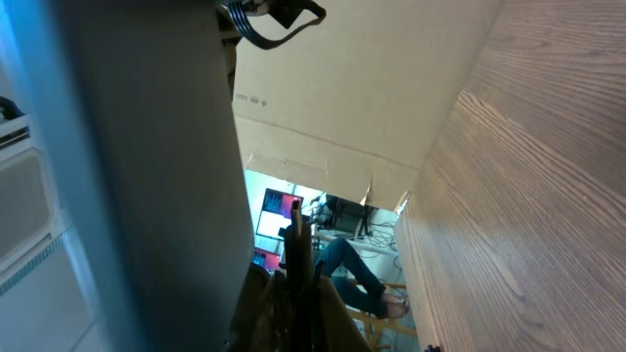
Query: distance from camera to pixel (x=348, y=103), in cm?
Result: Approx. 78.4 centimetres.
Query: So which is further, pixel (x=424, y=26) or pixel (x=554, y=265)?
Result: Pixel (x=424, y=26).
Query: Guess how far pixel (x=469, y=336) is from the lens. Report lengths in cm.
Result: Approx. 46.4 centimetres.
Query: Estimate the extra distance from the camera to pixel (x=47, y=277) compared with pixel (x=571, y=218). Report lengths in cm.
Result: Approx. 248.1 centimetres.
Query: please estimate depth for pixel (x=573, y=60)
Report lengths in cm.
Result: Approx. 41.9 centimetres.
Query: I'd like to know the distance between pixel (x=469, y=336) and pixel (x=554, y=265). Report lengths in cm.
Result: Approx. 17.5 centimetres.
